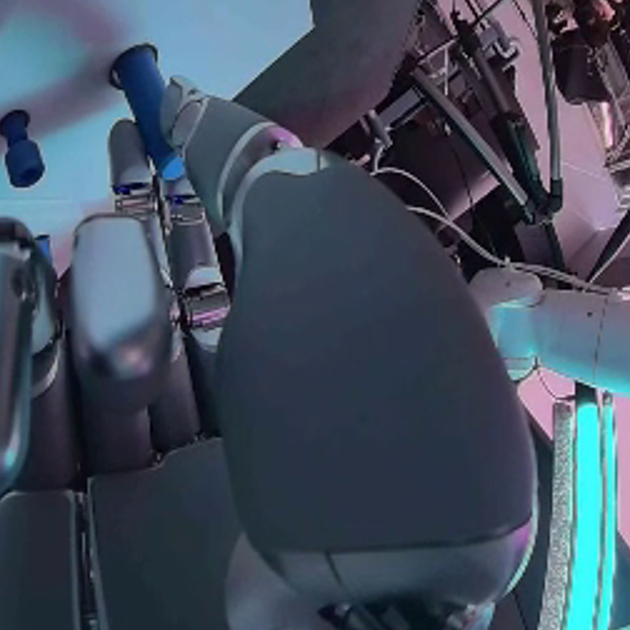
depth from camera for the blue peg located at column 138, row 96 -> 9.6 cm
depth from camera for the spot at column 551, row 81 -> 40.9 cm
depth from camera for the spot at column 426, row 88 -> 52.2 cm
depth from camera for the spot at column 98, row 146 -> 13.0 cm
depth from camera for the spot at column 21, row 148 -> 7.5 cm
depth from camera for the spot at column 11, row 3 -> 4.6 cm
